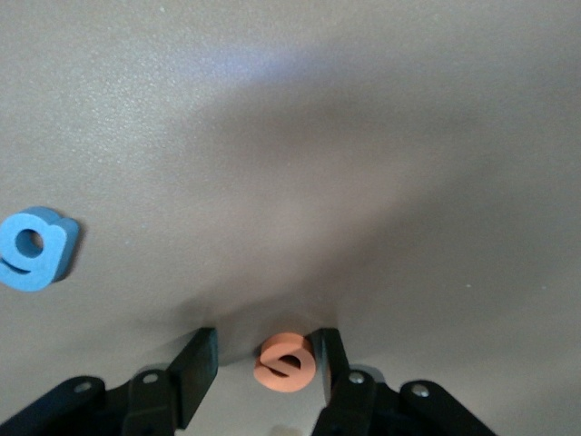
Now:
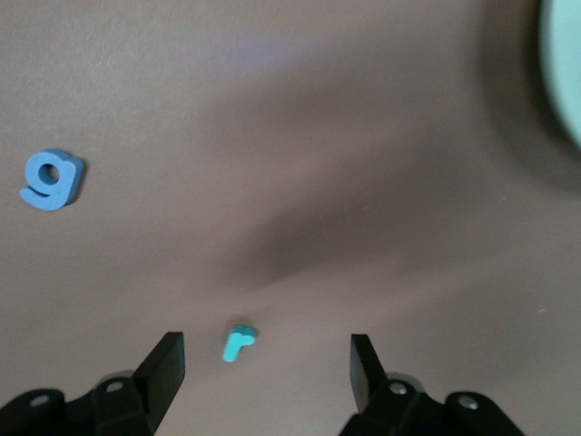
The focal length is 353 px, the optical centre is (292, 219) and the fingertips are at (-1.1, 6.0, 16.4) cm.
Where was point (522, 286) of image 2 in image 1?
out of view
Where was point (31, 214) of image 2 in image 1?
[6, 295]
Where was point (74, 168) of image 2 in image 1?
[65, 234]
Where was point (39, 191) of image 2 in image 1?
[16, 266]
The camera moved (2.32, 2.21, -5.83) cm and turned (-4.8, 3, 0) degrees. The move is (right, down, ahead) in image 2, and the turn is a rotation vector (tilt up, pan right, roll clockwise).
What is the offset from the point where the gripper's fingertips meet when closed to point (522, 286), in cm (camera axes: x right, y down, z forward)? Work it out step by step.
Same point in image 1: out of view, so can't triangulate
Estimated depth ≈ 24.2 cm
Right of the camera ≈ 16.0 cm
Down from the camera ≈ 4.7 cm
From the fingertips = (right, down, depth) − fingertips = (16.0, 4.7, 24.2) − (-1.1, 6.0, 16.4) = (17.1, -1.3, 7.8) cm
Between the fingers? no
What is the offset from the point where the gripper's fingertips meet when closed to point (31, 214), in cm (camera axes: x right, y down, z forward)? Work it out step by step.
Same point in image 1: (6, 295)
Lens distortion: small
Corrected for the turn = (6, 295) rotated by (4.8, -3, 0) degrees = (-21, 267)
Parallax in y = 267 − 214 = 53 px
Pixels from centre = 267 − 219 = 48 px
Depth = (focal length × move down − pixels from centre × move ahead) ÷ parallax = (353 × 2.21 − 48 × (-5.83)) ÷ 53 = (780.13 − (-279.84)) ÷ 53 = 1059.97 ÷ 53 = 20.0 cm
Right of the camera ≈ -15.0 cm
Down from the camera ≈ -0.3 cm
From the fingertips = (right, down, depth) − fingertips = (-15.0, -0.3, 20.0) − (-1.1, 6.0, 16.4) = (-13.9, -6.3, 3.6) cm
Between the fingers? no
